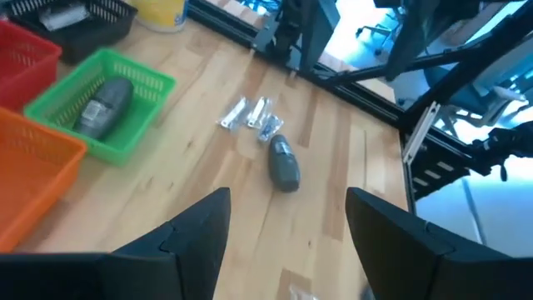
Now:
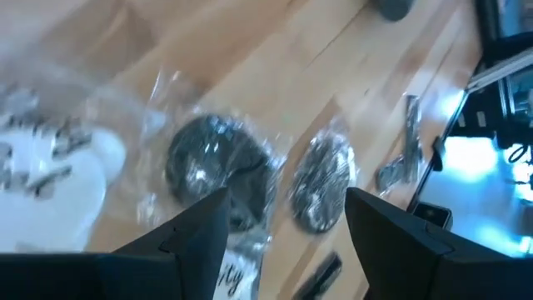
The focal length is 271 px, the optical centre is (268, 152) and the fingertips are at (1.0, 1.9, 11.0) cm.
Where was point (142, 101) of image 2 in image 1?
out of view
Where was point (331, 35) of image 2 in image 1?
[257, 230]
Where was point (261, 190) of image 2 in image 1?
out of view
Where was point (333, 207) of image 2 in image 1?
out of view
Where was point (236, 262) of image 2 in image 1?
out of view
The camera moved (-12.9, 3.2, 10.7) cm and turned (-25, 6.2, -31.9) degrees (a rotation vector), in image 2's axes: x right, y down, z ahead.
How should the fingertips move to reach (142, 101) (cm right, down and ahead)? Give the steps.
In image 1: out of view, so can't triangulate
Depth ≈ 16.8 cm
Right of the camera = (x - centre x) * depth / focal length = (142 - 268) * 16.8 / 271 = -7.8 cm
Down from the camera = (y - centre y) * depth / focal length = (101 - 152) * 16.8 / 271 = -3.2 cm
Offset = (right, down, depth) - fingertips = (-7.8, -3.2, 16.8) - (1.0, 1.9, 11.0) = (-8.8, -5.1, 5.8) cm
Is that point where the fingertips would close? no
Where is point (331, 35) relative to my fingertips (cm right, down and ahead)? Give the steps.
In image 1: (257, 230)
Lens distortion: small
Without the rotation = (257, 230) rotated by (25, -6.2, 31.9) degrees = (222, 90)
Disparity in x = 222 - 331 = -109 px
Pixels from centre = 222 - 268 = -46 px
Depth = (focal length * move right - pixels from centre * move ahead) / disparity = (271 * (-12.9) - (-46) * 10.7) / (-109) = (-3495.9 - (-492.2)) / (-109) = -3003.7 / (-109) = 27.6 cm
Right of the camera = (x - centre x) * depth / focal length = (331 - 268) * 27.6 / 271 = 6.4 cm
Down from the camera = (y - centre y) * depth / focal length = (35 - 152) * 27.6 / 271 = -11.9 cm
Offset = (right, down, depth) - fingertips = (6.4, -11.9, 27.6) - (1.0, 1.9, 11.0) = (5.4, -13.8, 16.6) cm
Is that point where the fingertips would close? no
